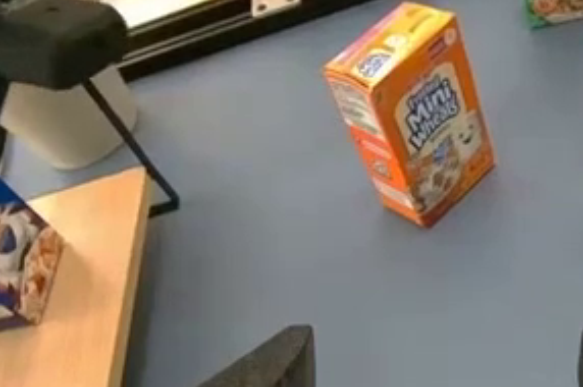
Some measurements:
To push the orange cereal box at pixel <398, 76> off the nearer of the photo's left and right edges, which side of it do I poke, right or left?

Left.

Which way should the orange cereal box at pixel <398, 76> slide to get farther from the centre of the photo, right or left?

Right.

